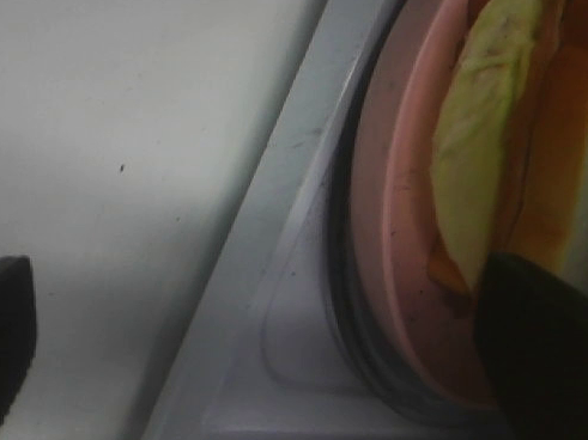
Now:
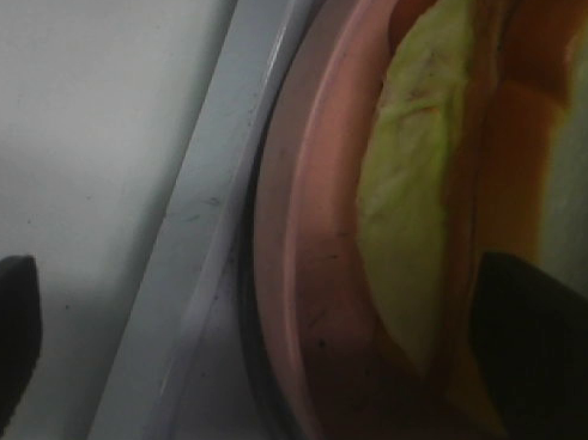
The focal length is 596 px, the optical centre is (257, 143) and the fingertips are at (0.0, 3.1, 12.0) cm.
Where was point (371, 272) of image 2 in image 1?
[439, 198]
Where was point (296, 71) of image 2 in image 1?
[402, 22]
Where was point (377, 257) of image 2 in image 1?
[444, 187]
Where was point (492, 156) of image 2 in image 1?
[549, 106]
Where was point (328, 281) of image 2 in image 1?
[400, 207]
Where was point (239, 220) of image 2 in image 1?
[334, 149]
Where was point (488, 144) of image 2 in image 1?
[546, 96]
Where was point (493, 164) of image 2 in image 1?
[550, 113]
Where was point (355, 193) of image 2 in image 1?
[433, 131]
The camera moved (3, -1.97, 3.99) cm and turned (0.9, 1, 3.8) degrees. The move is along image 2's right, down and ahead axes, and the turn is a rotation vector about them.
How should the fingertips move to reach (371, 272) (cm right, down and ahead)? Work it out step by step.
Match in image 1: (439, 198)
Lens distortion: small
Corrected for the turn = (439, 198) rotated by (-0.9, -1, -3.8) degrees = (431, 195)
Parallax in y = 195 − 272 = -77 px
Pixels from centre = 195 − 143 = 52 px
Depth = (focal length × move down − pixels from centre × move ahead) / parallax = (596 × (-1.97) − 52 × 3.99) / (-77) = (-1174.12 − 207.48) / (-77) = -1381.6 / (-77) = 17.9 cm
Right of the camera = (x − centre x) × depth / focal length = (371 − 257) × 17.9 / 596 = 3.4 cm
Down from the camera = (y − centre y) × depth / focal length = (272 − 143) × 17.9 / 596 = 3.9 cm
From the fingertips = (right, down, depth) − fingertips = (3.4, 3.9, 17.9) − (0.0, 3.1, 12.0) = (3.4, 0.8, 5.9) cm
Between the fingers? no
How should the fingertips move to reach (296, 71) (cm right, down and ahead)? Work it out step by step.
Match in image 1: (402, 22)
Lens distortion: small
Corrected for the turn = (402, 22) rotated by (-0.9, -1, -3.8) degrees = (383, 23)
Parallax in x = 383 − 296 = 87 px
Pixels from centre = 383 − 257 = 126 px
Depth = (focal length × move right − pixels from centre × move ahead) / parallax = (596 × 3 − 126 × 3.99) / 87 = (1788 − 502.74) / 87 = 1285.26 / 87 = 14.8 cm
Right of the camera = (x − centre x) × depth / focal length = (296 − 257) × 14.8 / 596 = 1.0 cm
Down from the camera = (y − centre y) × depth / focal length = (71 − 143) × 14.8 / 596 = -1.8 cm
From the fingertips = (right, down, depth) − fingertips = (1.0, -1.8, 14.8) − (0.0, 3.1, 12.0) = (1.0, -4.9, 2.8) cm
Between the fingers? no
